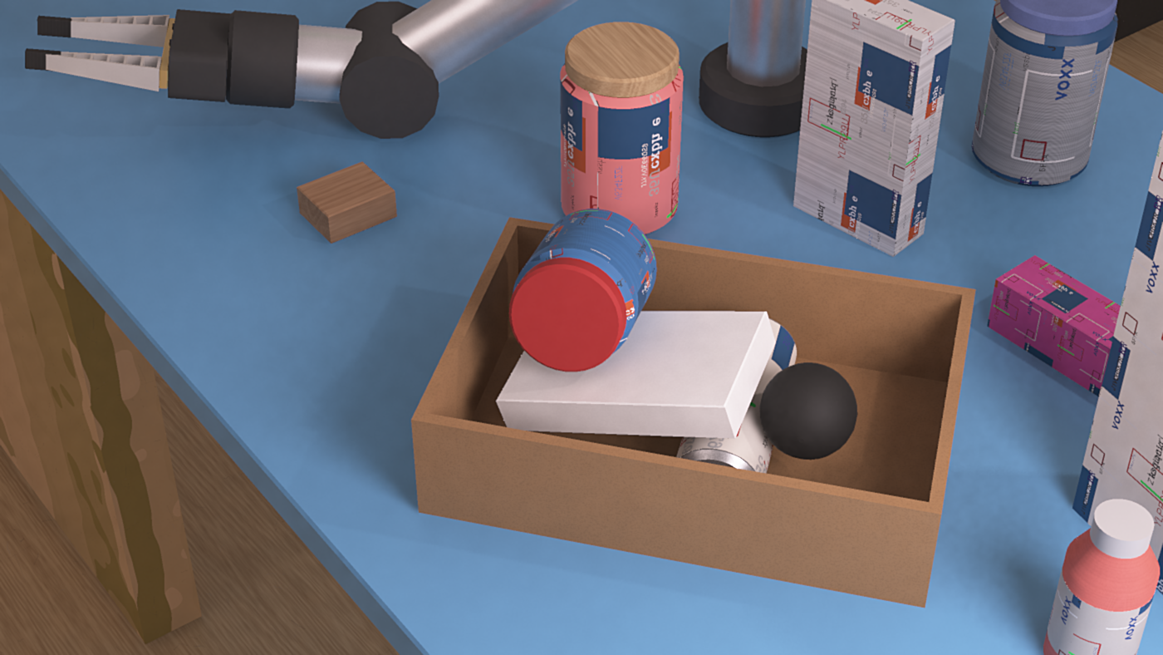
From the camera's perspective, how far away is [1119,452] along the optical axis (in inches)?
41.20

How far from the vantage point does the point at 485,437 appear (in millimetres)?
1049

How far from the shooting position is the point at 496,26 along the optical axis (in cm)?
135.5

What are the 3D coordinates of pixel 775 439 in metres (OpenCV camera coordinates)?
(0.112, 0.064, 1.070)

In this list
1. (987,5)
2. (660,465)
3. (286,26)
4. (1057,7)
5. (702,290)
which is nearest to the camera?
(660,465)

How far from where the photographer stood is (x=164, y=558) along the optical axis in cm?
211.7

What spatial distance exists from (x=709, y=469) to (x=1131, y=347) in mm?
238

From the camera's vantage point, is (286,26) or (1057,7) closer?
(1057,7)

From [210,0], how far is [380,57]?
280mm

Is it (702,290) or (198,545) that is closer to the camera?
(702,290)

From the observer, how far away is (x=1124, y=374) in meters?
1.021

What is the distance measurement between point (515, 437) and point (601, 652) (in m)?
0.129

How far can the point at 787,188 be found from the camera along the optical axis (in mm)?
1357

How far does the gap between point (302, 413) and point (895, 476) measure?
14.58 inches

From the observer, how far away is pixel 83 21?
140.1cm

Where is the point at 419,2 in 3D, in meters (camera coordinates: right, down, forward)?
(-0.137, -0.274, 1.564)

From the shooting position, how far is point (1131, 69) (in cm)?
315.1
